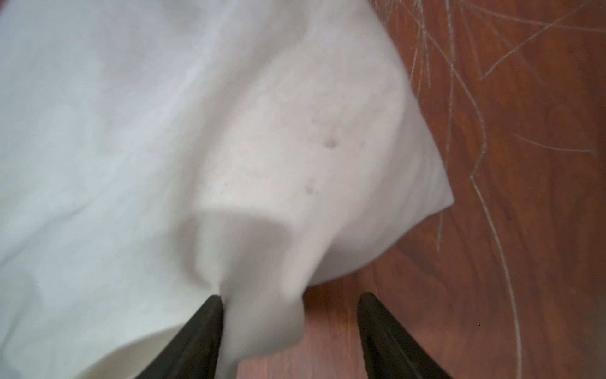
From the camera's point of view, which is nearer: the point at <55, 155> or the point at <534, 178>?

the point at <55, 155>

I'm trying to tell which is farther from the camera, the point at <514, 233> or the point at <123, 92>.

the point at <514, 233>

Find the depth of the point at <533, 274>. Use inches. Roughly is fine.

4 inches

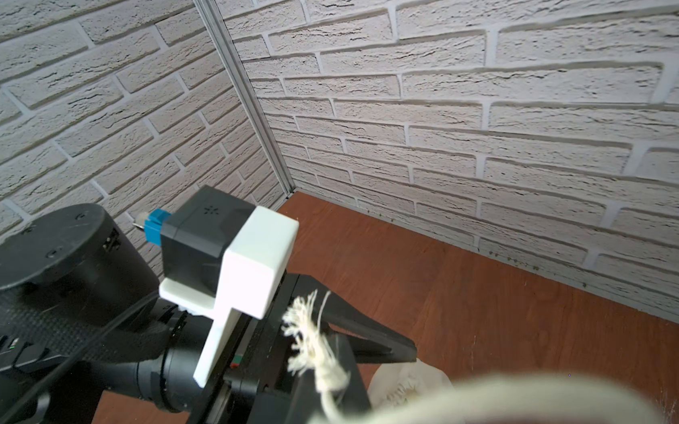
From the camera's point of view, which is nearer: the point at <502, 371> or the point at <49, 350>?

the point at <49, 350>

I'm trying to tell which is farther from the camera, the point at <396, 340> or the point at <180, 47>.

the point at <180, 47>

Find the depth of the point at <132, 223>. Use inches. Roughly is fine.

25 inches

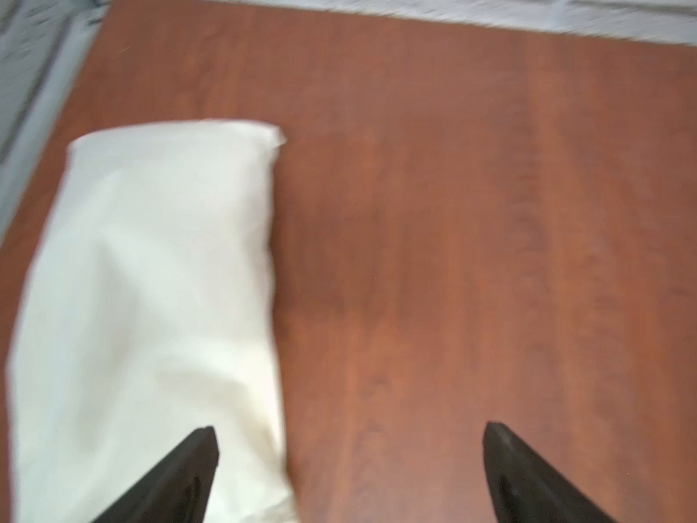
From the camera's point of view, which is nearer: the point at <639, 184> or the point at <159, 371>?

the point at <159, 371>

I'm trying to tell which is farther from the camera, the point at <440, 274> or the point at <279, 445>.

the point at <440, 274>

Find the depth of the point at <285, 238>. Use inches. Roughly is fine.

11 inches

